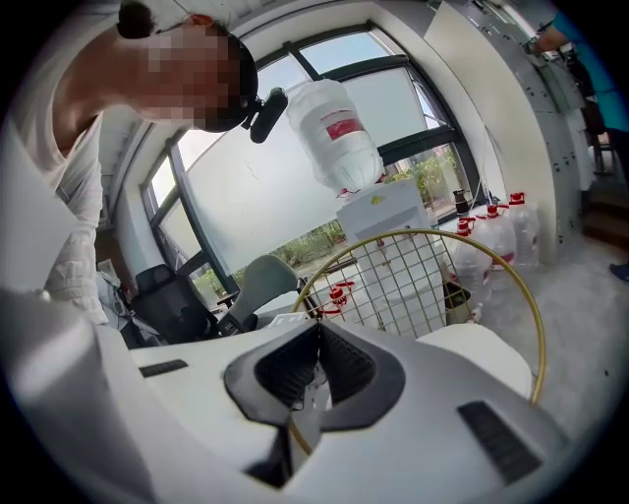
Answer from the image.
Q: hey which is further back, the spot at pixel (231,250) or the big bottle seen at (335,128)
A: the spot at pixel (231,250)
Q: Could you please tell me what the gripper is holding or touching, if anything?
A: The gripper appears to be holding the gold-coloured rim of a round wire grid.
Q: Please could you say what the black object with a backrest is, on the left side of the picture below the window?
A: A black office chair
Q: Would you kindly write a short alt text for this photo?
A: Fisheye view from a gripper in a bright room with large windows, with a person wearing a head-mounted device at the upper left.
